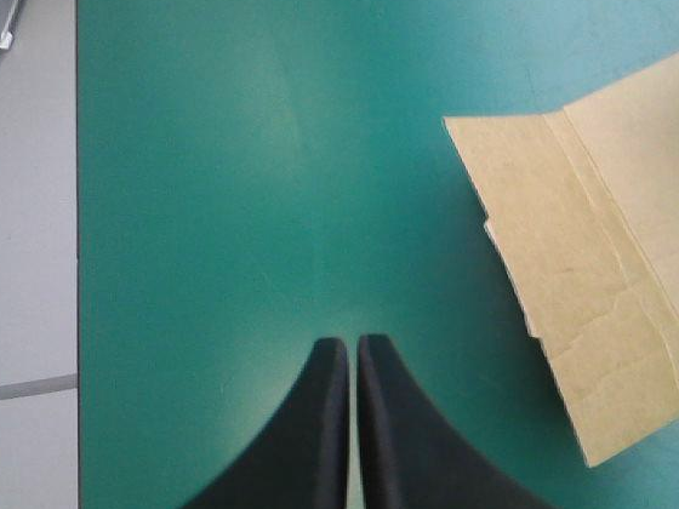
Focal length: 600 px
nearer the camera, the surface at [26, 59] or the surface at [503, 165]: The surface at [503, 165]
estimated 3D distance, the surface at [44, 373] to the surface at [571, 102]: 62.3 inches
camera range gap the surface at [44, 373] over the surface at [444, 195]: 48.0 inches
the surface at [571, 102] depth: 14.0 inches
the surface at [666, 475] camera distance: 12.4 inches
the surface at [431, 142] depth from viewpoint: 15.1 inches
